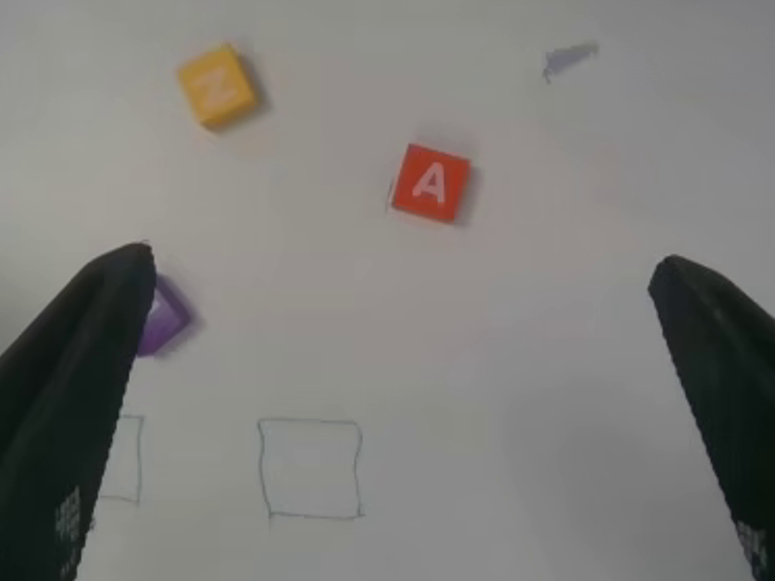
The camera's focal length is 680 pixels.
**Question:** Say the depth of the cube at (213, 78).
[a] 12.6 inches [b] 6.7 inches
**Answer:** [a]

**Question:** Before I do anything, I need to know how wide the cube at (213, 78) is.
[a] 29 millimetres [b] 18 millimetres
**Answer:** [a]

